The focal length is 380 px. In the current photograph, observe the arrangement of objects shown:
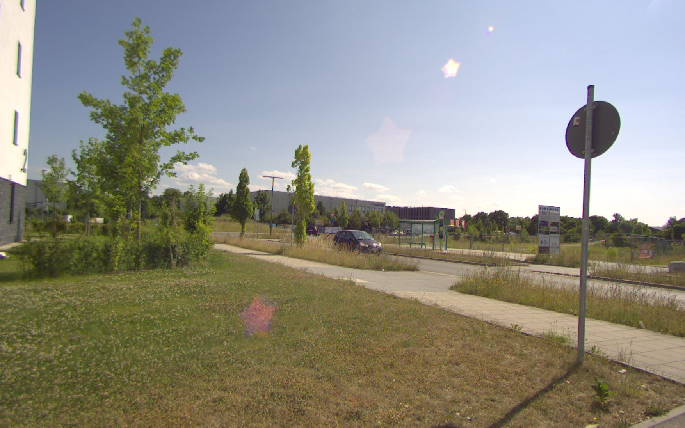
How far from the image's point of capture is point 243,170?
31.7 m

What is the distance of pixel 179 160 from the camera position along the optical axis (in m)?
12.1

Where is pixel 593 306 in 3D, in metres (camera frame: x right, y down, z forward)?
(4.97, 1.75, 7.62)

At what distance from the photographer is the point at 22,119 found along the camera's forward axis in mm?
20453

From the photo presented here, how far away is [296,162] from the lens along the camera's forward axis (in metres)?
21.9

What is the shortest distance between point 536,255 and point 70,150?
32.4m

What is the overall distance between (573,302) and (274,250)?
16.0 metres

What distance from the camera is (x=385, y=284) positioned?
9.60 metres

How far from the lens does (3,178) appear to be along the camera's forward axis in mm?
17191

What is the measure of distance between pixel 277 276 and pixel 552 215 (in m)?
21.7

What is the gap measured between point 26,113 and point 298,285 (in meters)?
22.1

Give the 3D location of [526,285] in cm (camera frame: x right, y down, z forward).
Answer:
(440, 163, 920)

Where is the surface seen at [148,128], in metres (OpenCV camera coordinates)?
(-5.43, -2.30, 10.72)

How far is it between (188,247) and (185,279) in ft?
12.0

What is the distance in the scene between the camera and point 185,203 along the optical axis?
1394 centimetres

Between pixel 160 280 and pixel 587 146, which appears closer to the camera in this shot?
pixel 587 146

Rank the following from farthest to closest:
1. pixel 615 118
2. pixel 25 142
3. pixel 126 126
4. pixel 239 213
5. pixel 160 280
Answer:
pixel 239 213, pixel 25 142, pixel 126 126, pixel 160 280, pixel 615 118

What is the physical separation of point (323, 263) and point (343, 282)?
6.13 metres

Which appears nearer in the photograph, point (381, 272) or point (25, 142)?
point (381, 272)

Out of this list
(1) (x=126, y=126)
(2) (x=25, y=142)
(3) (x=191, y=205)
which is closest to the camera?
(1) (x=126, y=126)

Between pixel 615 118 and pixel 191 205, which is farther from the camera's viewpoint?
pixel 191 205

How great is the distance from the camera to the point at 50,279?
786 cm

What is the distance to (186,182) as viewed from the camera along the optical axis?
13918mm
